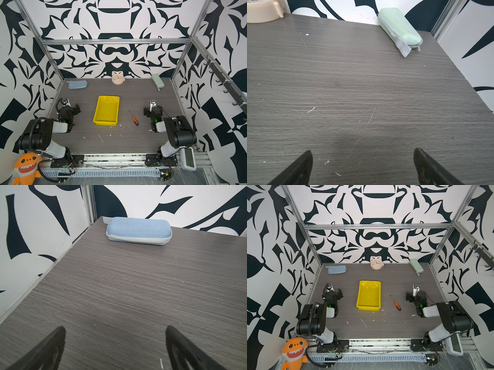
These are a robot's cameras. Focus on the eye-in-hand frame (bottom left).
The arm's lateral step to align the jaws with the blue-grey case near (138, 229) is 2.9 inches to the right.
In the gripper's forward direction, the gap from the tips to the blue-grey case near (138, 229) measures 9.2 inches.
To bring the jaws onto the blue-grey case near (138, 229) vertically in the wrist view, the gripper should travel 2.6 inches up.
